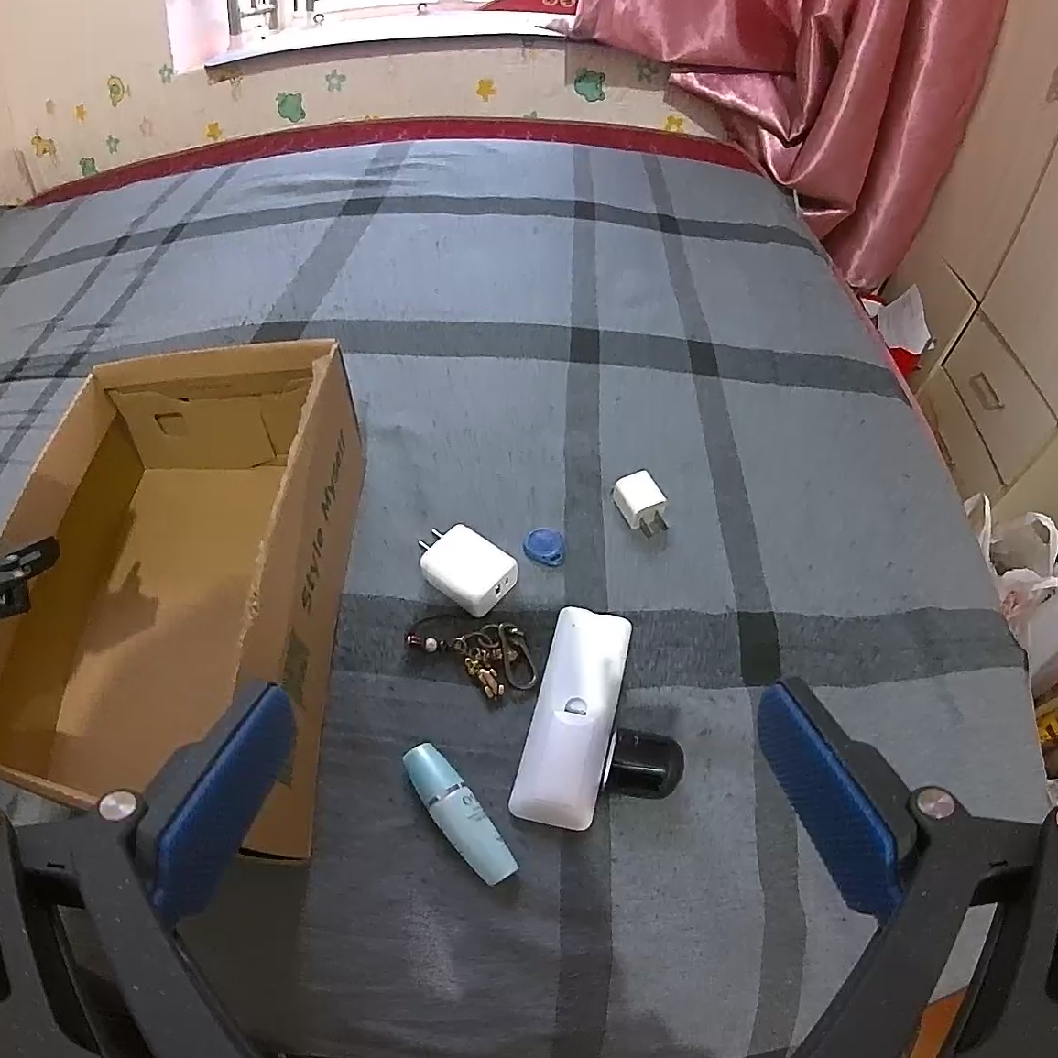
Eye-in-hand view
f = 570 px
Assuming the blue tag @ (543,548) stays put, should the white remote @ (569,720) be carried down or up in the picture to reach it?

Up.

From where the camera sits, is the teal bottle @ (461,813) farther or closer than the small white charger @ (642,505)?

Closer.

which direction does the white remote @ (569,720) need to be dragged to reach the open cardboard box @ (321,546), right or left?

Left.

In the picture, does the path from the small white charger @ (642,505) to the teal bottle @ (461,813) go down or up?

Down.

State whether the small white charger @ (642,505) lies to the right or left of the large white charger @ (470,569) as seen in the image.

Right.

Where the teal bottle @ (461,813) currently is, that's where the open cardboard box @ (321,546) should go; what's the move in the camera's left/right, up/down and forward/back directions? Answer in cm.

8.5 cm right, 13.8 cm down, 4.8 cm back.

The teal bottle @ (461,813) doesn't move. Which direction in the frame, up or down, does the large white charger @ (470,569) have to travel to reach it?

Down.

